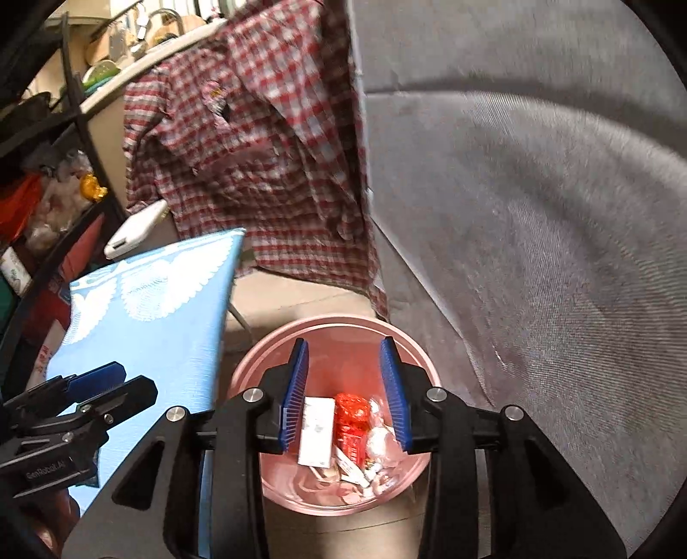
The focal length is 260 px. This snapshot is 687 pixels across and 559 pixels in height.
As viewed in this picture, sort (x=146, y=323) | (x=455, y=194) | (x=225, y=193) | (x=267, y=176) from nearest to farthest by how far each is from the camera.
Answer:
1. (x=455, y=194)
2. (x=146, y=323)
3. (x=267, y=176)
4. (x=225, y=193)

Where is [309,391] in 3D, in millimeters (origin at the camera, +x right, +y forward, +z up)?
(-58, 421, -186)

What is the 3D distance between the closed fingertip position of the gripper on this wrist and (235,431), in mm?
76

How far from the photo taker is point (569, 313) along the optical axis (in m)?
0.08

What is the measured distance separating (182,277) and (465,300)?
0.43 m

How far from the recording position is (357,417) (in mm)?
397

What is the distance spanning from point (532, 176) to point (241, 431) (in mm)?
141

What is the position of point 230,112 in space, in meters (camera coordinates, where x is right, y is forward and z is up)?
(-0.266, 0.486, 0.401)

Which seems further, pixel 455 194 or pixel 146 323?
pixel 146 323

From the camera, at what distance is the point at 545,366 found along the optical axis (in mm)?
97

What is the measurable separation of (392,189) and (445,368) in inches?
8.17

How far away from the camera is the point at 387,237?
35.3 cm

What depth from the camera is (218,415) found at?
67mm

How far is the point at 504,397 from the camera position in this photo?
0.457ft

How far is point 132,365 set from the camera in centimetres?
27.5

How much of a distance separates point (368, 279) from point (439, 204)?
477 millimetres

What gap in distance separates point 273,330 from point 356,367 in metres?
0.38

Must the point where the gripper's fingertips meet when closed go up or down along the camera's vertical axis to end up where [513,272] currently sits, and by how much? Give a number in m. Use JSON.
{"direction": "up", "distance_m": 0.042}

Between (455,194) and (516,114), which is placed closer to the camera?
(516,114)

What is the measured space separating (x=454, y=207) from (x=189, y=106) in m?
0.72

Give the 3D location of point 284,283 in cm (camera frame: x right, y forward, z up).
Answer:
(-19.0, 83.3, -0.3)

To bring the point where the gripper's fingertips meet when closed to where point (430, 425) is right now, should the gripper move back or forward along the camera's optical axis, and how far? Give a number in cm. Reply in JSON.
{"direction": "back", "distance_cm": 6.2}

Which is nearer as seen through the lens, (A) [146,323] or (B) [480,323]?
(B) [480,323]

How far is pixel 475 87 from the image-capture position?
0.10 metres

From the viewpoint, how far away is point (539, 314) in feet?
0.33

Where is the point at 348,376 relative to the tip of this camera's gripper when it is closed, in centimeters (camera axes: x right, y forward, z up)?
(0.6, 28.6, -11.7)

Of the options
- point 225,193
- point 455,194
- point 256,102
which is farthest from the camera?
point 225,193
